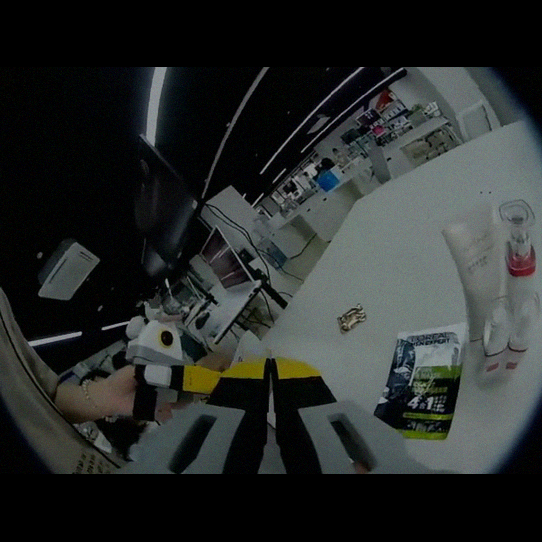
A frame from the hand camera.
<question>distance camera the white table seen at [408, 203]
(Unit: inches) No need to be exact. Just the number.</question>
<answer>20</answer>
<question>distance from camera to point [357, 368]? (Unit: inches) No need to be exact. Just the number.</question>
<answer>10</answer>
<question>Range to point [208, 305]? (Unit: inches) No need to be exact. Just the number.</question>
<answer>54</answer>
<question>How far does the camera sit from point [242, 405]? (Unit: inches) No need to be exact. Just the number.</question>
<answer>2</answer>
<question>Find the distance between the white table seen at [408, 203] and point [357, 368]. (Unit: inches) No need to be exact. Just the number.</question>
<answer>23</answer>
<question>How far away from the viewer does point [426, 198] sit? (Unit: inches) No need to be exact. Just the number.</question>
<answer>17</answer>
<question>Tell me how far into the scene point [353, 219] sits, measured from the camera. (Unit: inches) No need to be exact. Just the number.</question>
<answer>33</answer>
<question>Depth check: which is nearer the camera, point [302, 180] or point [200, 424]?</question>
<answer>point [200, 424]</answer>
